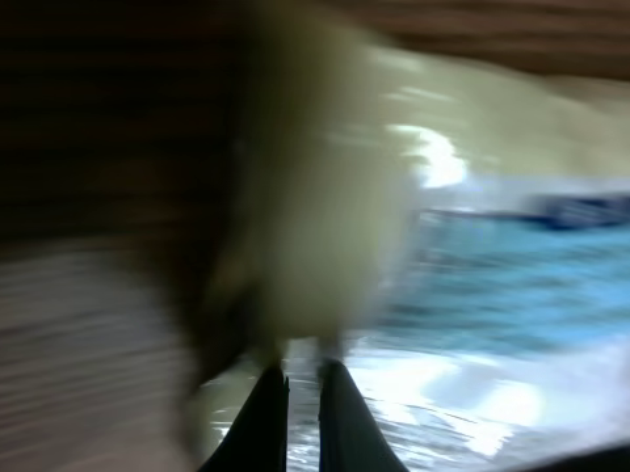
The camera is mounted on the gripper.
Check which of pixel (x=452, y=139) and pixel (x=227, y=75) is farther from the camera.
pixel (x=452, y=139)

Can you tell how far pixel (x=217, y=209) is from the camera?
3.1 inches

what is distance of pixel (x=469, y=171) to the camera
3.6 inches

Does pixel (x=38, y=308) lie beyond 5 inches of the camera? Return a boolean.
false

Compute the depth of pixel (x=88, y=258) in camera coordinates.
2.9 inches

